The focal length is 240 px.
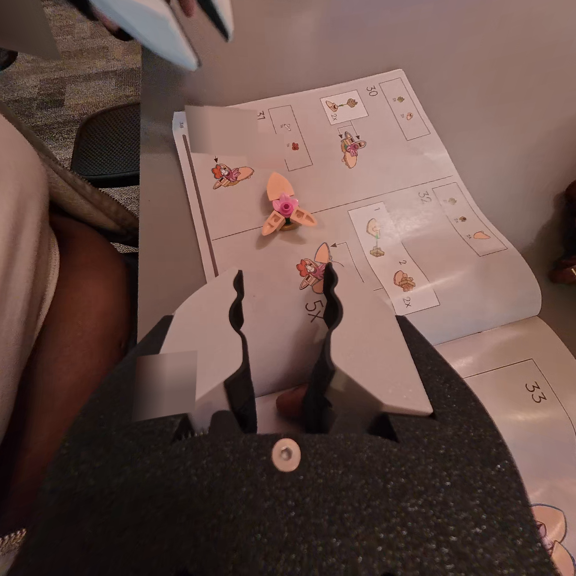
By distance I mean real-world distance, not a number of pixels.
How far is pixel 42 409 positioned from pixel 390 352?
171 millimetres

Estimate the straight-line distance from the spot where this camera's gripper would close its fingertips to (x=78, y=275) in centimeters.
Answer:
13.6

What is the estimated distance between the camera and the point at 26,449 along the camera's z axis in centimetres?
11.8

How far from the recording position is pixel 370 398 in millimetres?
64

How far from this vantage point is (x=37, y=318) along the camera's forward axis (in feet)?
0.442

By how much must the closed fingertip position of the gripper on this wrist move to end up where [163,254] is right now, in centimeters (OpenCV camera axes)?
(-7.6, -1.0, 0.8)

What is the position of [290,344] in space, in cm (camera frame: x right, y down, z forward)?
(0.1, 3.1, 13.4)

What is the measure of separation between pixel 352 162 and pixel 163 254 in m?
0.139

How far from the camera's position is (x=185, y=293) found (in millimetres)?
145

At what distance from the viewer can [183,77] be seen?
0.628 ft

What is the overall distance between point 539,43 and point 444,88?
92 millimetres

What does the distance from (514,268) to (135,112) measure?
0.357 m

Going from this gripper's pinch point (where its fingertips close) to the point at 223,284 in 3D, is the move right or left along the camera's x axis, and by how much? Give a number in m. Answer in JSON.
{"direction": "left", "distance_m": 0.027}

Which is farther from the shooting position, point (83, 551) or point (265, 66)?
point (265, 66)

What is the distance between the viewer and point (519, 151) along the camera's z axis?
165 millimetres

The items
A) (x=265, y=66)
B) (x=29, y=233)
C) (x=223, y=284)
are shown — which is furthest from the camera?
(x=265, y=66)

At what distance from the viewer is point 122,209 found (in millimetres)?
254

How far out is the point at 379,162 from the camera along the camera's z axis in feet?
0.543

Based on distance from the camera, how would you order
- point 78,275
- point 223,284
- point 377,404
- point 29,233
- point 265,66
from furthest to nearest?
1. point 265,66
2. point 78,275
3. point 29,233
4. point 223,284
5. point 377,404

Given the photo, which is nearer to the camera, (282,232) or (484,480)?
(484,480)

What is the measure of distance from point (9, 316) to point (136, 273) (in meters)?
0.081

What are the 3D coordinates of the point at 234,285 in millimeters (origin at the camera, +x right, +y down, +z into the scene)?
(-24, -1, 108)

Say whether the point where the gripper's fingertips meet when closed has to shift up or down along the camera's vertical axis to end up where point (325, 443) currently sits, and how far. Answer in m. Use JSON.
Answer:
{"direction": "down", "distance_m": 0.043}

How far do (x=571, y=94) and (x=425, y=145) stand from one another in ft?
0.392

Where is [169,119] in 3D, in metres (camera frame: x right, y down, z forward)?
(-0.089, -0.126, 0.181)

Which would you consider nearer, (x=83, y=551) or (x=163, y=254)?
(x=83, y=551)

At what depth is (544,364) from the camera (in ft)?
0.418
